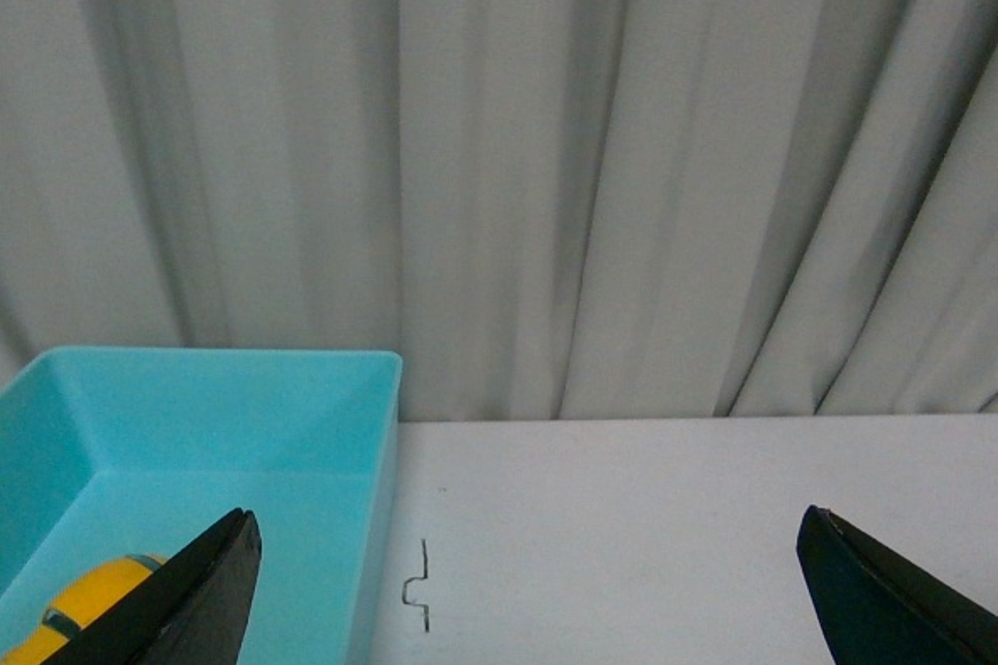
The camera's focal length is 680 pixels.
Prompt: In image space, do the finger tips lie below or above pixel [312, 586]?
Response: above

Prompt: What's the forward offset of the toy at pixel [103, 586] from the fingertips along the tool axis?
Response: 0.171 meters

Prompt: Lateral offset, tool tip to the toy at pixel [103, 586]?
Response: 0.194 meters left

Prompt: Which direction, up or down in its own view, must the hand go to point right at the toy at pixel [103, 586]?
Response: down

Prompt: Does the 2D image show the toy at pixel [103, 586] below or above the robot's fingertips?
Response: below

